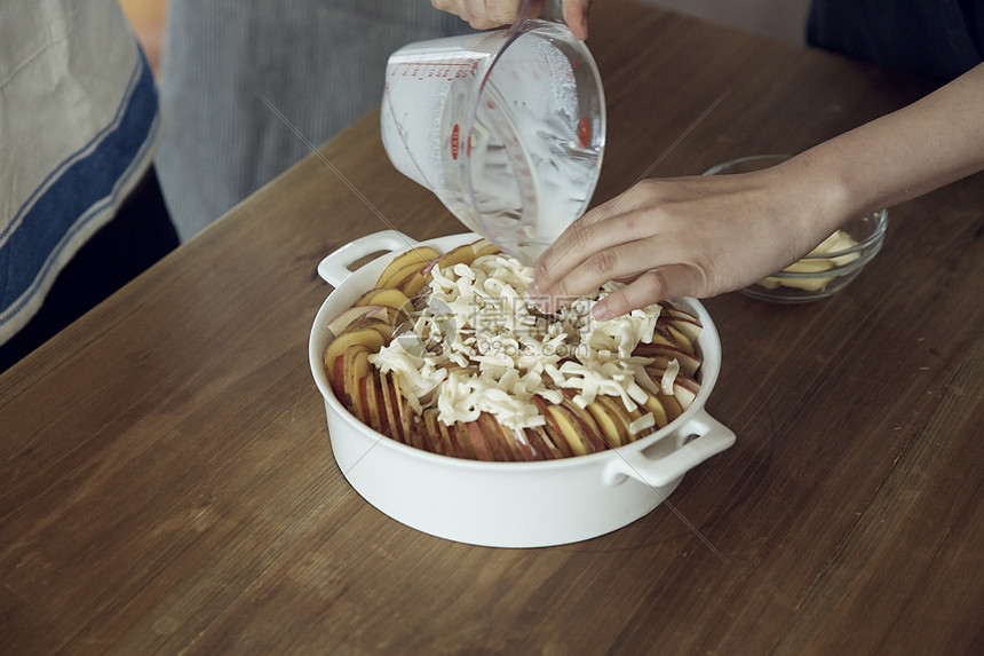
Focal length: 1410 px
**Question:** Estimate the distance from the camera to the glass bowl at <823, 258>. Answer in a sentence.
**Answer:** Judging by eye, the glass bowl at <823, 258> is 0.884 metres from the camera.

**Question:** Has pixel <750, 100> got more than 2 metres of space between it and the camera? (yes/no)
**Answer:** No

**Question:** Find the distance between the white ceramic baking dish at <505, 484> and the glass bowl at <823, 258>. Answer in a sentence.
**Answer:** The white ceramic baking dish at <505, 484> and the glass bowl at <823, 258> are 0.288 metres apart.

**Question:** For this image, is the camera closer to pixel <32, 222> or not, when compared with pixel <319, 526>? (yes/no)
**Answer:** No

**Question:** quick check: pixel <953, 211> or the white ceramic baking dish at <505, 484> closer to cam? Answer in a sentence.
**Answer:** The nearer to the camera, of pixel <953, 211> and the white ceramic baking dish at <505, 484>, is the white ceramic baking dish at <505, 484>.

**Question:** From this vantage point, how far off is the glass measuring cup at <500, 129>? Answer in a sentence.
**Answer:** The glass measuring cup at <500, 129> sits 0.802 metres from the camera.

